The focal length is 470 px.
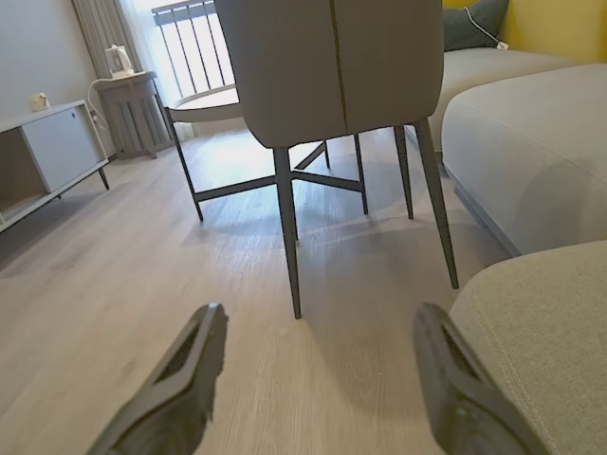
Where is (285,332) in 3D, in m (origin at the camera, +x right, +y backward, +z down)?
(-0.040, -1.082, 0.243)

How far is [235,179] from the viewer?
243.2 centimetres

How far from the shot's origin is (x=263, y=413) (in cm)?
86.2

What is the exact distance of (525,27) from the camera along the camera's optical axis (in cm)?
215.3

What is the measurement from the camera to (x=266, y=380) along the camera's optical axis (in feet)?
3.103

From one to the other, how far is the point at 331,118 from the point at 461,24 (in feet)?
6.067

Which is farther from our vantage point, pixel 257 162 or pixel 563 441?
pixel 257 162

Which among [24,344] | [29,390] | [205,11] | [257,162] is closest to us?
[29,390]

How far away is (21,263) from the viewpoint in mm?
1956

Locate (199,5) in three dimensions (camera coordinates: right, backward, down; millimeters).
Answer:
(-799, -3678, -1717)

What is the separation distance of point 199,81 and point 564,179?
3572 mm

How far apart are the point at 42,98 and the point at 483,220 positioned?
245.2 cm

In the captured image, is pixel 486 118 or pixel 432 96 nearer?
pixel 432 96

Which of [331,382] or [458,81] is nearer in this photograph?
[331,382]

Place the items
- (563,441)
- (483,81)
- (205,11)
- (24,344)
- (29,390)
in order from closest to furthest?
1. (563,441)
2. (29,390)
3. (24,344)
4. (483,81)
5. (205,11)

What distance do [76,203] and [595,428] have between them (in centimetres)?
284.8

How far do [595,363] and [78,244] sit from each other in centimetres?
206.0

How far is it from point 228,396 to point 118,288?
757mm

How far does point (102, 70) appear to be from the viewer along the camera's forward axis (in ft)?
12.117

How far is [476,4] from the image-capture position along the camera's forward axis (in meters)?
2.400

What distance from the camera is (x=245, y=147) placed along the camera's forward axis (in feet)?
10.196

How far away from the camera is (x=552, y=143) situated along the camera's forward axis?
0.857m

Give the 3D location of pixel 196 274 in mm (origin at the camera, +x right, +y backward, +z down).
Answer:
(-334, -1482, 149)
